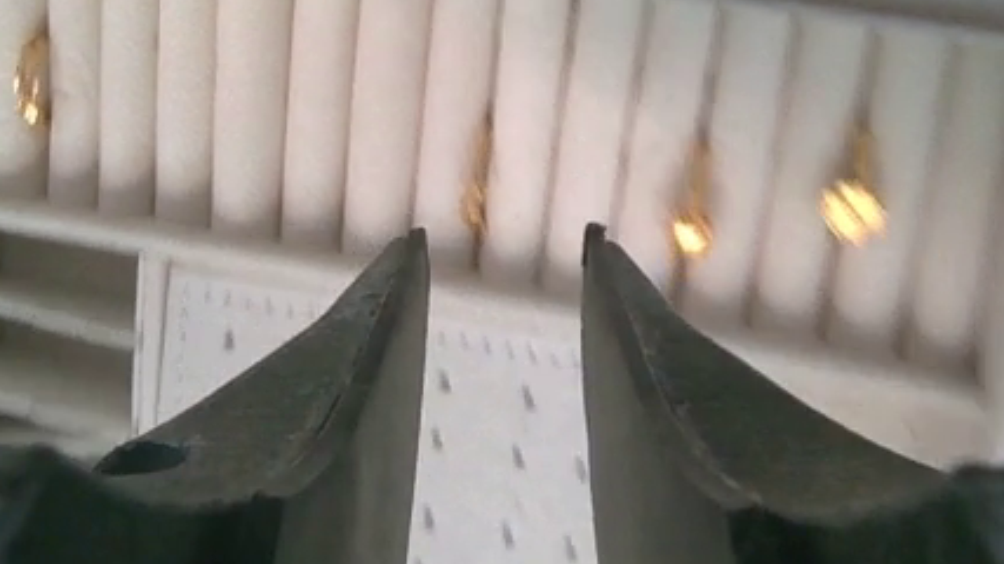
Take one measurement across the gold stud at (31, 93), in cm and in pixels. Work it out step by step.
True span: about 1.8 cm
Edges: (29, 39), (33, 128)
Span in pixels = sqrt((33 - 29)^2 + (128 - 39)^2) = 89 px
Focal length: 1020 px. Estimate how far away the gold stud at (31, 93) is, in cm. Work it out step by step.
Distance from the camera = focal length * true span / span in pixels = 1020 * 1.8 / 89 = 20.6 cm
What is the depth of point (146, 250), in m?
0.200
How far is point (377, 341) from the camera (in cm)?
10.0
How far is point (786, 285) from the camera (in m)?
0.183
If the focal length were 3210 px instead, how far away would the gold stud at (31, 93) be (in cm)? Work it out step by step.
Distance from the camera = focal length * true span / span in pixels = 3210 * 1.8 / 89 = 64.9 cm
